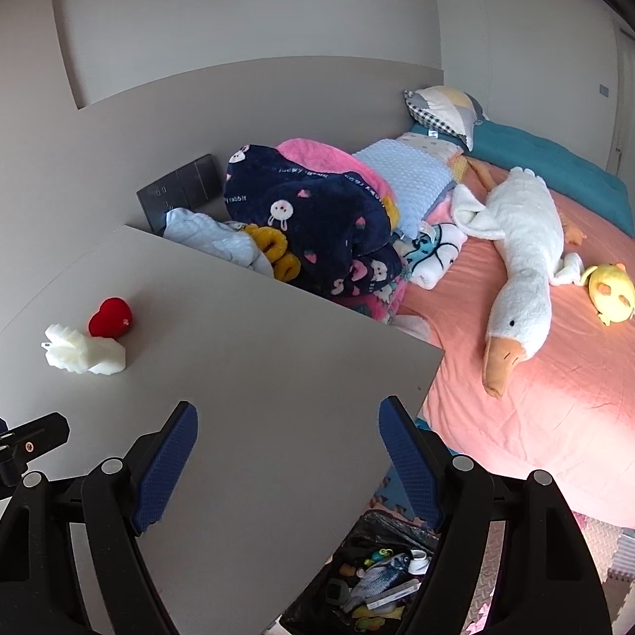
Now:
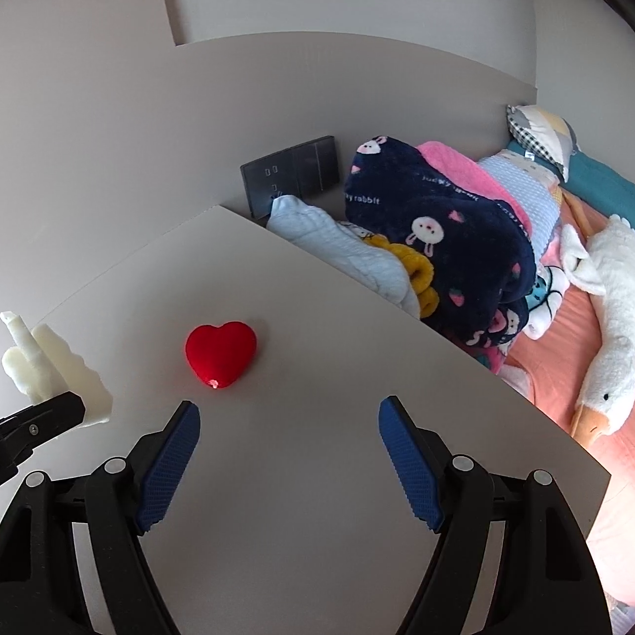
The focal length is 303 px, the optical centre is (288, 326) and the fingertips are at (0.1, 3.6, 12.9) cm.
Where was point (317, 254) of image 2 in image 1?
[193, 246]
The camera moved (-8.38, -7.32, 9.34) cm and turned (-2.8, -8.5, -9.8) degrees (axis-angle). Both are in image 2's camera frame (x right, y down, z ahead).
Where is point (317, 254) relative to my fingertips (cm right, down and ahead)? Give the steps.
In image 1: (193, 246)
Lens distortion: too large to triangulate
Estimated depth ≈ 35.0 cm
Right of the camera ≈ 3.5 cm
Down from the camera ≈ -8.5 cm
Offset = (right, down, depth) − fingertips = (3.5, -8.5, 35.0) − (0.1, 3.6, 12.9) = (3.4, -12.1, 22.1) cm
Is that point where the fingertips would close? no
